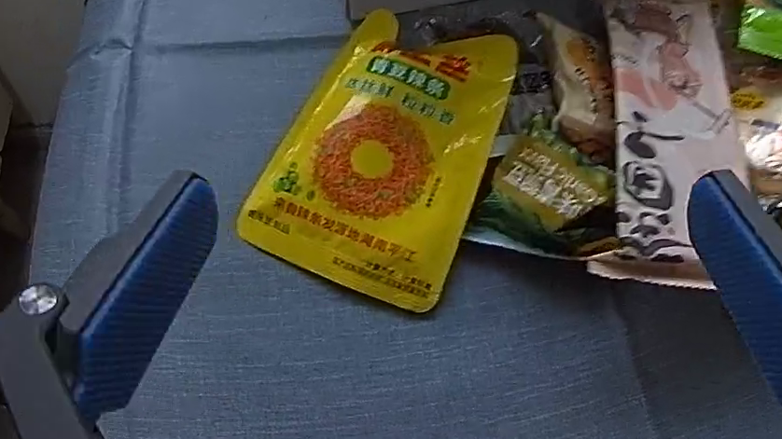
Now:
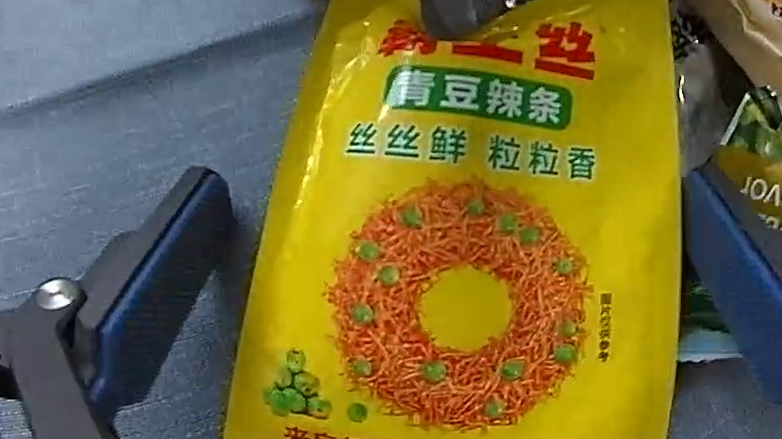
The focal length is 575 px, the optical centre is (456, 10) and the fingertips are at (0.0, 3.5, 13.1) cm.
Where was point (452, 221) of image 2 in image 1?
[377, 120]
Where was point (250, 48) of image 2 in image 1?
[315, 43]
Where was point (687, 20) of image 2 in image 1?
[546, 74]
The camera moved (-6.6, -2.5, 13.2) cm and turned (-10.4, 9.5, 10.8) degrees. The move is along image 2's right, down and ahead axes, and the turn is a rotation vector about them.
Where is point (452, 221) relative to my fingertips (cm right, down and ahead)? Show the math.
In image 1: (377, 120)
Lens distortion: small
With the camera's turn undone = (377, 120) rotated by (10.4, -9.5, -10.8) degrees = (293, 39)
Parallax in y = 39 − 221 = -182 px
Pixels from centre = 39 − 10 = 29 px
Depth = (focal length × move down − pixels from centre × move ahead) / parallax = (575 × (-2.5) − 29 × 13.2) / (-182) = (-1437.5 − 382.8) / (-182) = -1820.3 / (-182) = 10.0 cm
Right of the camera ≈ -0.1 cm
Down from the camera ≈ 3.9 cm
Offset = (right, down, depth) − fingertips = (-0.1, 3.9, 10.0) − (0.0, 3.5, 13.1) = (-0.1, 0.4, -3.1) cm
If I closed now, would that point be between the fingertips? maybe
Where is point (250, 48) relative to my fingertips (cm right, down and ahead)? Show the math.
In image 1: (315, 43)
Lens distortion: small
With the camera's turn undone = (315, 43) rotated by (10.4, -9.5, -10.8) degrees = (208, -26)
Parallax in y = -26 − 48 = -74 px
Pixels from centre = -26 − 10 = -36 px
Depth = (focal length × move down − pixels from centre × move ahead) / parallax = (575 × (-2.5) − (-36) × 13.2) / (-74) = (-1437.5 − (-475.2)) / (-74) = -962.3 / (-74) = 13.0 cm
Right of the camera ≈ -4.9 cm
Down from the camera ≈ 0.9 cm
Offset = (right, down, depth) − fingertips = (-4.9, 0.9, 13.0) − (0.0, 3.5, 13.1) = (-4.9, -2.6, -0.1) cm
If I closed now, would that point be between the fingertips? no
